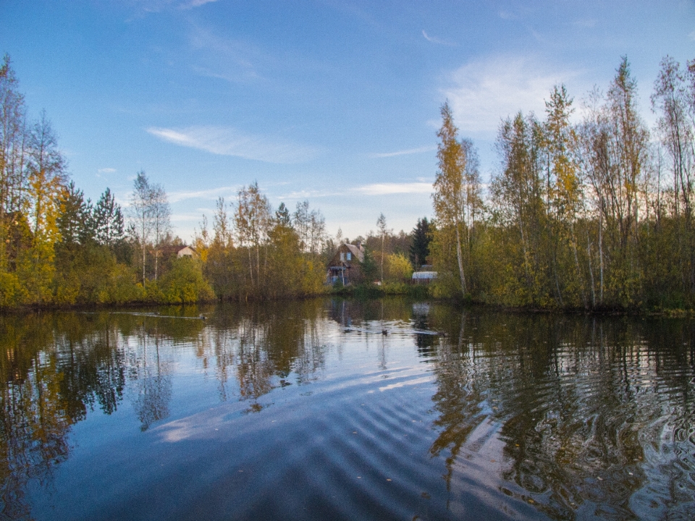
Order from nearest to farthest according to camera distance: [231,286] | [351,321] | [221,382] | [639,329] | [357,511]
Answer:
[357,511] < [221,382] < [639,329] < [351,321] < [231,286]

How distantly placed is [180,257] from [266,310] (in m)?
12.9

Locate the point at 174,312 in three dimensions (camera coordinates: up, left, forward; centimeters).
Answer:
(-364, 1201, 3052)

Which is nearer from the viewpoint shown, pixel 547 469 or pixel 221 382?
pixel 547 469

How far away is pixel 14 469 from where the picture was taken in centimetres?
546

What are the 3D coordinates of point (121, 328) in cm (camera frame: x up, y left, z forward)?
(-329, 1100, 2142)

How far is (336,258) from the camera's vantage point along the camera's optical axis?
74.0 metres

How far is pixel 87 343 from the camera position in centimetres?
1631

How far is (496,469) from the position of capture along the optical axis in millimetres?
5125

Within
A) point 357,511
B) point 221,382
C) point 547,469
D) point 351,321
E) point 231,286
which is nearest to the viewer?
point 357,511

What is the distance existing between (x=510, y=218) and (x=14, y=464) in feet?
86.8

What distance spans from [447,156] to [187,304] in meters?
26.0

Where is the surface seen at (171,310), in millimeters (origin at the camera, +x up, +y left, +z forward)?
(-3735, 13224, 33188)

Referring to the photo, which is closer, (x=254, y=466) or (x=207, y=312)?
(x=254, y=466)

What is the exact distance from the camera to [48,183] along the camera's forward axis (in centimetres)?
2802

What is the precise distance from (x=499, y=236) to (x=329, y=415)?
78.2 ft

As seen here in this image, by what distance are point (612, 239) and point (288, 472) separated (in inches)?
927

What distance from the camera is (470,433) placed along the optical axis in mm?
6324

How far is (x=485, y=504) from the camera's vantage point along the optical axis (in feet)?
14.4

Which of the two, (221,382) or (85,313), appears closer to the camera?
(221,382)

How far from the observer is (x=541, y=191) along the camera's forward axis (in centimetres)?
2486

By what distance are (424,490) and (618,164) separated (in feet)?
79.7

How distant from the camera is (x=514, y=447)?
578 cm
